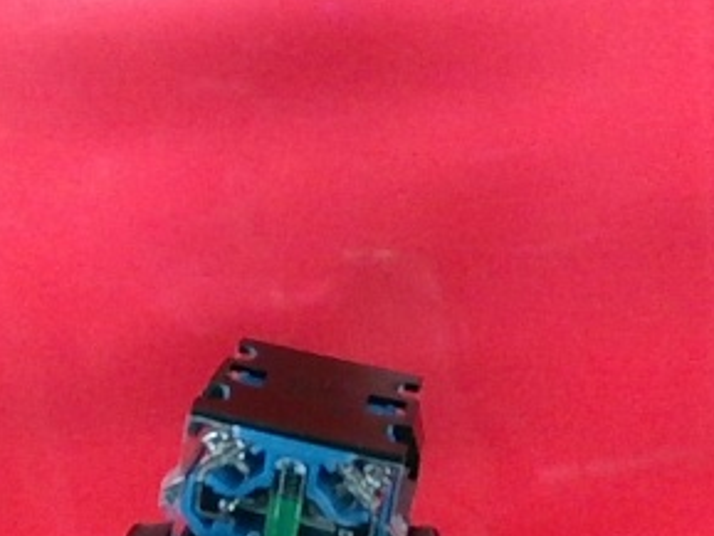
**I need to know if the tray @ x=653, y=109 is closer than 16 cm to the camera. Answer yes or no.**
no

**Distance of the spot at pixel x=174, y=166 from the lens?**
0.245 m

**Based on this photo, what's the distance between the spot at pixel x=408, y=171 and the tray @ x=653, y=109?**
0.064 m

